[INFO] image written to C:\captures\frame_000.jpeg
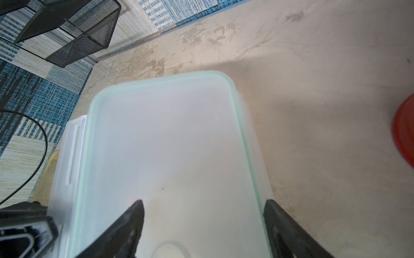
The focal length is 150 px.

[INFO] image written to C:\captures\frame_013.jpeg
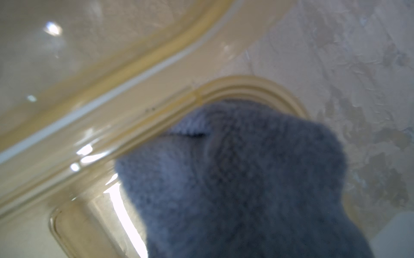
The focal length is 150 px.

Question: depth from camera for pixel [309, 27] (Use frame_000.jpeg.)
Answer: 19.6 centimeters

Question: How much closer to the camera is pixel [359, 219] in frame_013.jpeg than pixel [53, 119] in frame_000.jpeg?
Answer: 45.8 centimeters

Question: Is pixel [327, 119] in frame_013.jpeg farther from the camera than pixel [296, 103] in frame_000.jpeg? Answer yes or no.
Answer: no

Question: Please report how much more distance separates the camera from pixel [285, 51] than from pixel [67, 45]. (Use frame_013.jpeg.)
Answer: 2.0 centimeters

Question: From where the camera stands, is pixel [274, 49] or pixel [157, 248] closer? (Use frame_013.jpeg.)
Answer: pixel [157, 248]

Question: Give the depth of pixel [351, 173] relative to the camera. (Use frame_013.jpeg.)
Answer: 12.2 centimeters

